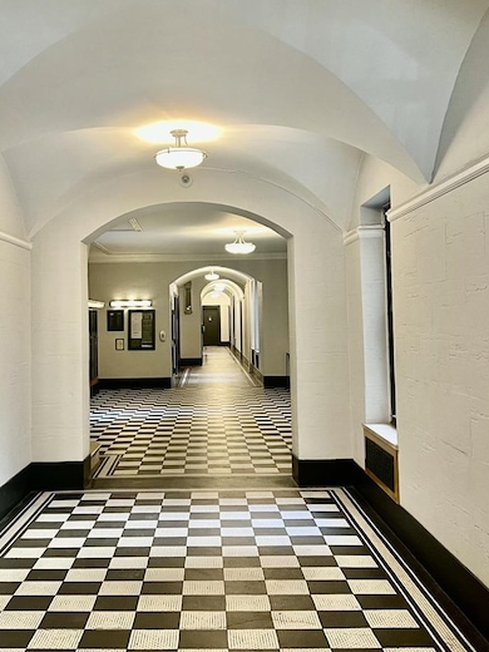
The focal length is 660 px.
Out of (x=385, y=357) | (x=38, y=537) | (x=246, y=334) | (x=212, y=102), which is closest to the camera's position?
(x=212, y=102)

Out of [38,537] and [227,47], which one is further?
[38,537]

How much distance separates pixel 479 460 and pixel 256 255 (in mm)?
13229

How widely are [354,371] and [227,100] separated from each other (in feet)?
11.3

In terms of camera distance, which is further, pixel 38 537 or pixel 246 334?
pixel 246 334

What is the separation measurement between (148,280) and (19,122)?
42.1 ft

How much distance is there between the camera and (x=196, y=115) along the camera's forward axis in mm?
5067

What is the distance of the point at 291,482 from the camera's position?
7.48 m

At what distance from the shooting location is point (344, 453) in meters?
7.30

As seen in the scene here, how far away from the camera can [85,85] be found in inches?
162

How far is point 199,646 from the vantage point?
3.68 meters

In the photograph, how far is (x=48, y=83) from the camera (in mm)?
3916

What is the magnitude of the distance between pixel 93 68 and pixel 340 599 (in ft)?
12.0

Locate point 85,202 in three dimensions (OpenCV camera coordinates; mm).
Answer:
(-1758, -1371, 7169)

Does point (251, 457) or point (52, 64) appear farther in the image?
point (251, 457)

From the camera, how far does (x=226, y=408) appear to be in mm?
13564

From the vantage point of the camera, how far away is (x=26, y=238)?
22.5ft

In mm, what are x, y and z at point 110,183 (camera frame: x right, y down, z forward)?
(-1478, -1576, 7167)

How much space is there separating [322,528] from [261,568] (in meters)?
1.13

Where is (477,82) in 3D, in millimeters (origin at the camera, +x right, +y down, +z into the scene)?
(1253, -1324, 3648)

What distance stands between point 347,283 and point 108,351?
10952 millimetres

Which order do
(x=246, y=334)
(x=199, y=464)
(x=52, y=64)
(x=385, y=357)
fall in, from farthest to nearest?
(x=246, y=334), (x=199, y=464), (x=385, y=357), (x=52, y=64)

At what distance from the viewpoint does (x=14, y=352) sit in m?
6.44
